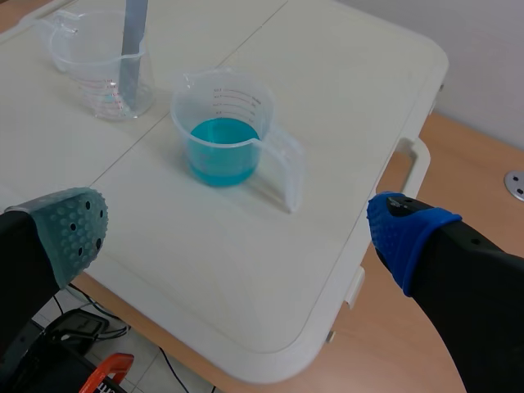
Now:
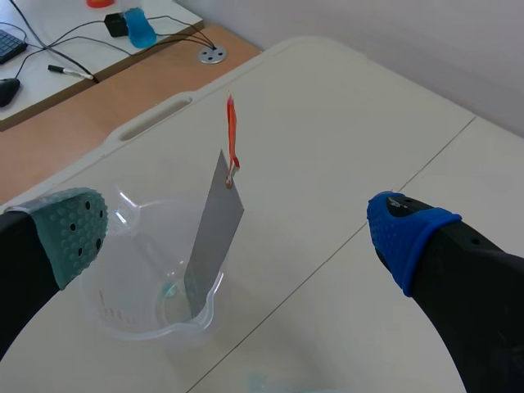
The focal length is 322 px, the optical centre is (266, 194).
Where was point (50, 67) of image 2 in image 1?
out of view
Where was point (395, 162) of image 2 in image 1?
[251, 18]
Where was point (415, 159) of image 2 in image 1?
[264, 15]
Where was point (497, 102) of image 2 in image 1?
out of view
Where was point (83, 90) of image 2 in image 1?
out of view
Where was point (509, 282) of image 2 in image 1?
on the gripper
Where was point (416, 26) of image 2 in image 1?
out of view
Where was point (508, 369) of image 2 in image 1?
on the gripper
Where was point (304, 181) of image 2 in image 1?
[191, 33]
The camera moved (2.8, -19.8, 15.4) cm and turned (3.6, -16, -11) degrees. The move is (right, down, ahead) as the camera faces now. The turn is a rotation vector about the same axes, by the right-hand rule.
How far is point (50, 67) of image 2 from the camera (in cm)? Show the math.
In image 1: out of view, so can't triangulate
Depth by eye ≈ 79.4 cm
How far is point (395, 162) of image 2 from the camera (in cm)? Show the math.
In image 1: (251, 18)
Lens distortion: small
Without the rotation = (251, 18) rotated by (-3.6, 16, 11) degrees = (374, 46)
Shift in y = 46 − 162 = -116 px
Pixels from centre = 46 − 194 = -148 px
Depth = (focal length × move down − pixels from centre × move ahead) ÷ shift = (322 × (-19.8) − (-148) × 15.4) ÷ (-116) = (-6375.6 − (-2279.2)) ÷ (-116) = -4096.4 ÷ (-116) = 35.3 cm
